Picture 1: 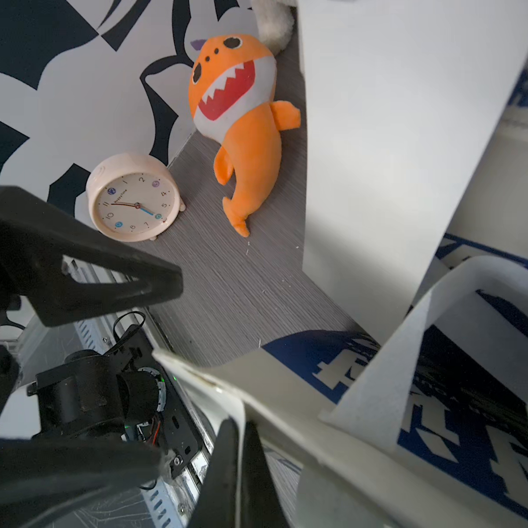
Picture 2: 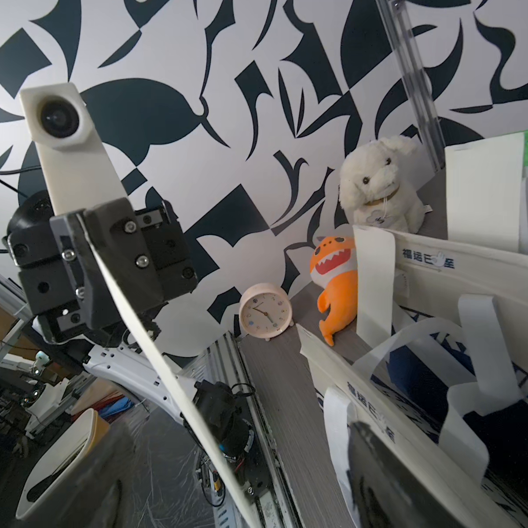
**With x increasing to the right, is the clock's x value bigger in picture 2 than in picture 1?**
yes

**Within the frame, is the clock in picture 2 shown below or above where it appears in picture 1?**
below

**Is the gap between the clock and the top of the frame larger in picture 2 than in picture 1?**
yes

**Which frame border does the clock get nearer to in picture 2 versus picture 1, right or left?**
right

